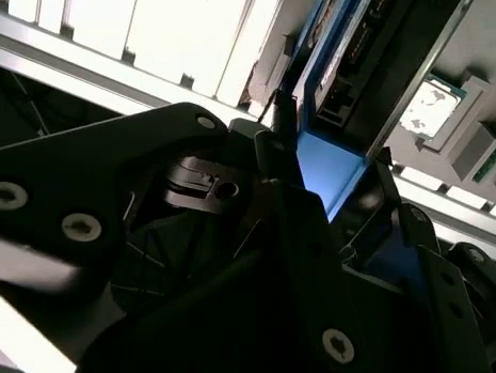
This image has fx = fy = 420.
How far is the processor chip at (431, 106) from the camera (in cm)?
24.8
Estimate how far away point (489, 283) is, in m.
0.107
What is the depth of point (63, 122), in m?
1.179
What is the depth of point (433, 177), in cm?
30.5
